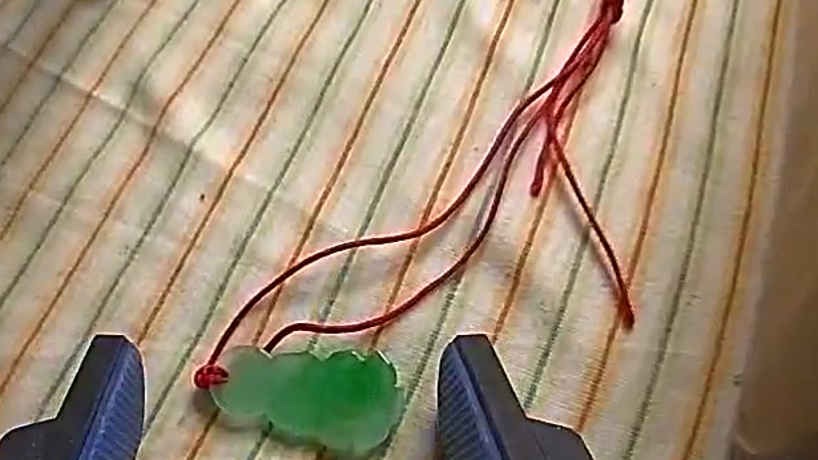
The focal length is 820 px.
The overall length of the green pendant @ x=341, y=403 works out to 3 centimeters.
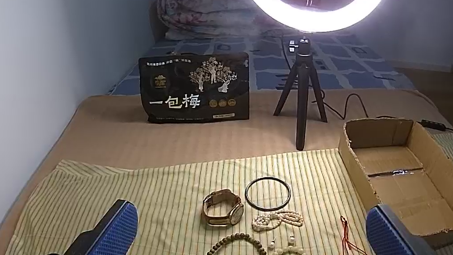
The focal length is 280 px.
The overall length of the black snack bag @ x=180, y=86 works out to 23 centimeters.
